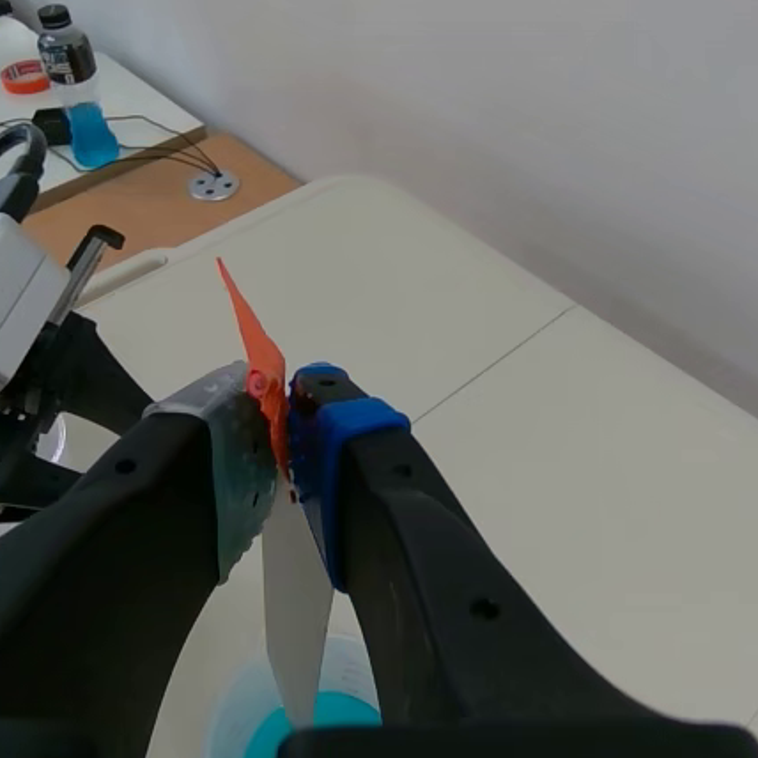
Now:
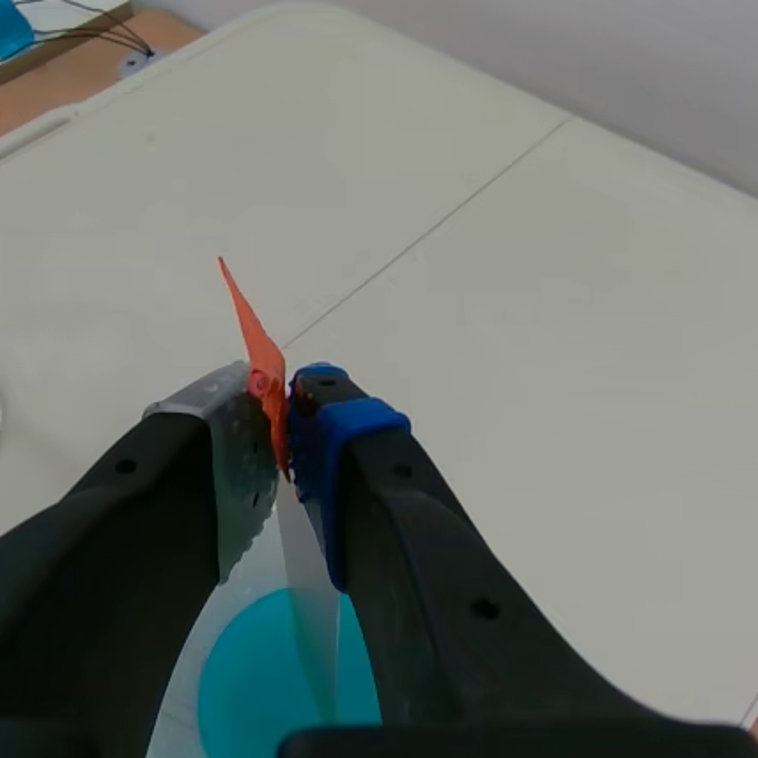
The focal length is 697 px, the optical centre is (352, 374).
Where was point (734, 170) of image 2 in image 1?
[716, 348]
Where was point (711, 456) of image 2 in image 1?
[659, 615]
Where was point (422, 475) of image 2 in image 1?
on the gripper
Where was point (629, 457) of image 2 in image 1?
[593, 610]
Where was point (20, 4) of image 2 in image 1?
[110, 121]
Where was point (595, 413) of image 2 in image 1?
[570, 569]
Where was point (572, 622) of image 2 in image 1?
hidden
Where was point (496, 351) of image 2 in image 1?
[495, 508]
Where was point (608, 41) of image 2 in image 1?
[614, 229]
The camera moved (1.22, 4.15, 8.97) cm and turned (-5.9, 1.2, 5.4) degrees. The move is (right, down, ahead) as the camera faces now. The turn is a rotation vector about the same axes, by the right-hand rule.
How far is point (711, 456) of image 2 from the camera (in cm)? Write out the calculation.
In image 1: (659, 615)
Lens distortion: small
Without the rotation = (659, 615) rotated by (5.9, -1.2, -5.4) degrees = (651, 508)
Disparity in x = 651 - 711 = -60 px
Pixels from centre = 651 - 352 = 299 px
Depth = (focal length * move right - pixels from centre * move ahead) / disparity = (697 * 1.22 - 299 * 8.97) / (-60) = (850.34 - 2682.03) / (-60) = -1831.69 / (-60) = 30.5 cm
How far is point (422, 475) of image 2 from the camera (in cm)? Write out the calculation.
In image 1: it moves with the camera, so can't triangulate
Depth ≈ 9.0 cm
